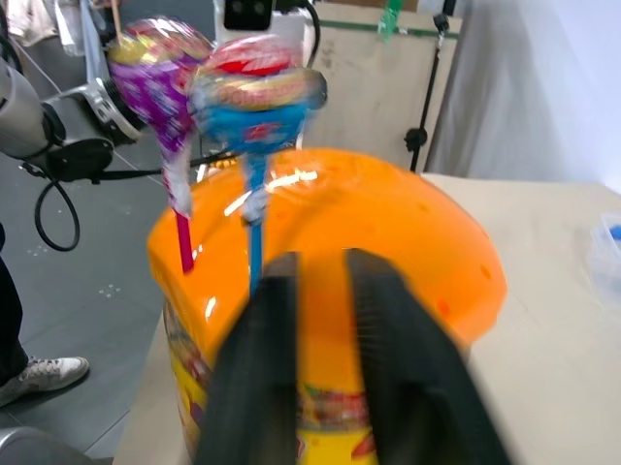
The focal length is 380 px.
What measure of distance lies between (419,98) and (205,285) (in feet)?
3.597

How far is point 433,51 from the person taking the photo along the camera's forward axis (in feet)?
3.355

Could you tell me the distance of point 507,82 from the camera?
1.066 metres

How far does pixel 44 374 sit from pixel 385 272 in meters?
1.175

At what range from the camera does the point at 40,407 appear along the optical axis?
3.070 ft

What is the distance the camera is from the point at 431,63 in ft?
3.413

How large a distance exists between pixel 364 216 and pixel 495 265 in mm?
58

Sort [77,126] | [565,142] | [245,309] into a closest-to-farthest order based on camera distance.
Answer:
[245,309] < [77,126] < [565,142]

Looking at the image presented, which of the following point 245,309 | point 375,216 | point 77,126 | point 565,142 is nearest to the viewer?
point 245,309

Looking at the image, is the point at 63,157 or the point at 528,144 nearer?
the point at 63,157

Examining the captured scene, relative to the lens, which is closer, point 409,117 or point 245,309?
point 245,309

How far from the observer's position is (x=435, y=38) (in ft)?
3.293

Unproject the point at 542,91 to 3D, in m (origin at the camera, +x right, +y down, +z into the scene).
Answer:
(0.589, -0.346, 0.942)

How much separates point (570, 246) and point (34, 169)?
636 millimetres

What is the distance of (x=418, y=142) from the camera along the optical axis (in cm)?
108.2

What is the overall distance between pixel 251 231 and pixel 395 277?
0.039 meters

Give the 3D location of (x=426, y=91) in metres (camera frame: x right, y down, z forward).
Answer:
(0.343, -0.395, 1.082)

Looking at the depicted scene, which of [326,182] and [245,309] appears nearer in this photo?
[245,309]

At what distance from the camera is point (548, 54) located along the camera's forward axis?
2.993ft

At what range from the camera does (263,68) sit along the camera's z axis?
8.9 cm

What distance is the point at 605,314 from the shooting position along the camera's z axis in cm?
40.5

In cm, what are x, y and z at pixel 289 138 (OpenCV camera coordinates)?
(-0.4, -2.4, 9.8)

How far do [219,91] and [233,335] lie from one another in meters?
0.054
